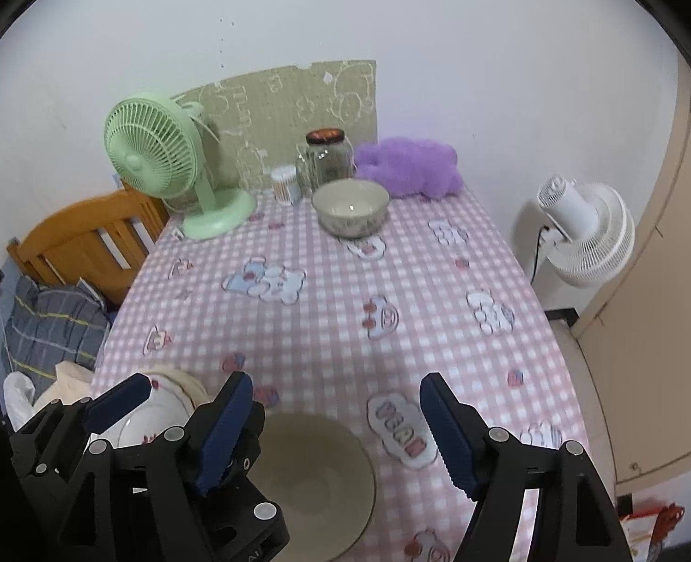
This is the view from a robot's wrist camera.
closer: the spot at pixel [388, 365] or the spot at pixel [224, 315]:
The spot at pixel [388, 365]
the spot at pixel [327, 270] depth (from camera):
43.4 cm
the spot at pixel [137, 183] depth estimate:
38.5 cm
the spot at pixel [224, 315] / the spot at pixel [327, 270] distance:
16.9 cm
less depth (the spot at pixel [460, 373] vs the spot at pixel [342, 446]):
The spot at pixel [342, 446]
est. distance the spot at pixel [342, 446] to the spot at pixel [460, 373]:
17.8 cm
